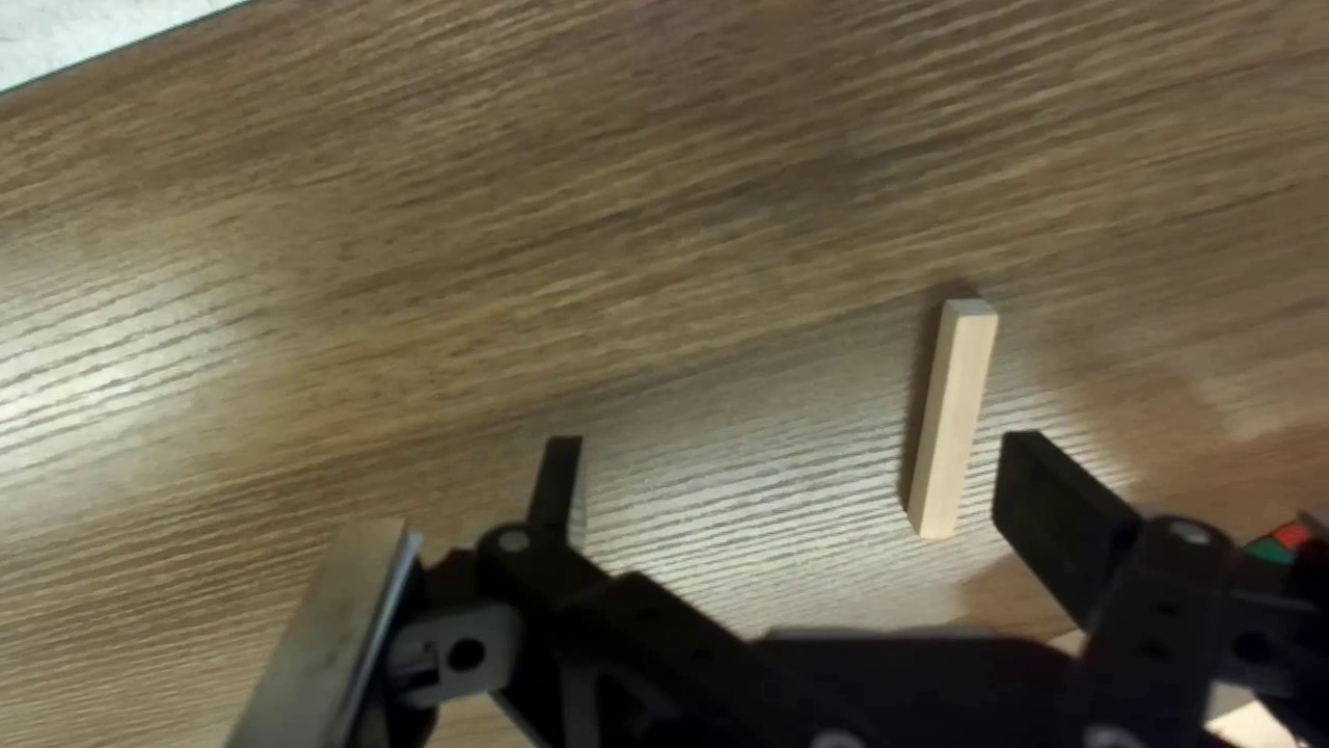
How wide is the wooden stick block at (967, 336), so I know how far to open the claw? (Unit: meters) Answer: 0.013 meters or so.
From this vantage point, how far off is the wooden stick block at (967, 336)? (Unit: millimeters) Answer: 188 millimeters.
